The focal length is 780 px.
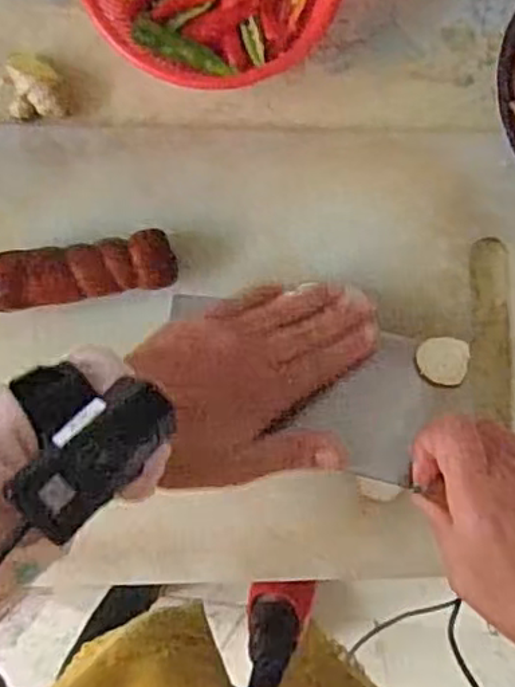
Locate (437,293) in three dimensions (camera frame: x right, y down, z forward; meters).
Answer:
(0.124, -0.035, 0.524)

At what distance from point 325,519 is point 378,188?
230 millimetres

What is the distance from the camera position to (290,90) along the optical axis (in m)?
0.539

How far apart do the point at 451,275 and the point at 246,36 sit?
21.5 centimetres

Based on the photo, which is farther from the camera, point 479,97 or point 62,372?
point 479,97

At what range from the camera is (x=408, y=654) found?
1.299 meters

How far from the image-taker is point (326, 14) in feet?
1.656

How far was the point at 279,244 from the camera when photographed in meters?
0.526

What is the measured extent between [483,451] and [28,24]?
0.421 meters

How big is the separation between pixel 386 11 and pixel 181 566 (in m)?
0.409

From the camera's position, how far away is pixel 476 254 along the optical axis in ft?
1.741

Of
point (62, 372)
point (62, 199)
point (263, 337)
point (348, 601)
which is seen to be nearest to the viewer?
point (62, 372)

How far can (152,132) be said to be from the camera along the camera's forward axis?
53.6cm

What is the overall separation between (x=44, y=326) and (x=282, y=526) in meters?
0.204

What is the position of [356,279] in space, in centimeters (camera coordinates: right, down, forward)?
(6.7, -4.4, 52.4)

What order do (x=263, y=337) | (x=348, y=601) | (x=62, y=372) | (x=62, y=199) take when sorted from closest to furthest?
(x=62, y=372) → (x=263, y=337) → (x=62, y=199) → (x=348, y=601)

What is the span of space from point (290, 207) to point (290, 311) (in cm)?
10.0

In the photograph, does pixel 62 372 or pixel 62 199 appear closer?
pixel 62 372

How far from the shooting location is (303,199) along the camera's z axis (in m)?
0.532

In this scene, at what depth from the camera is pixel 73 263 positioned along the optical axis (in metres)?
0.484

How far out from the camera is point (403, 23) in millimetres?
542

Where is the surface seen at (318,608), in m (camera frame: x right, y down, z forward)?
(0.112, 0.479, 1.425)

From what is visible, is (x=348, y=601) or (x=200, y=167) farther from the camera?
(x=348, y=601)
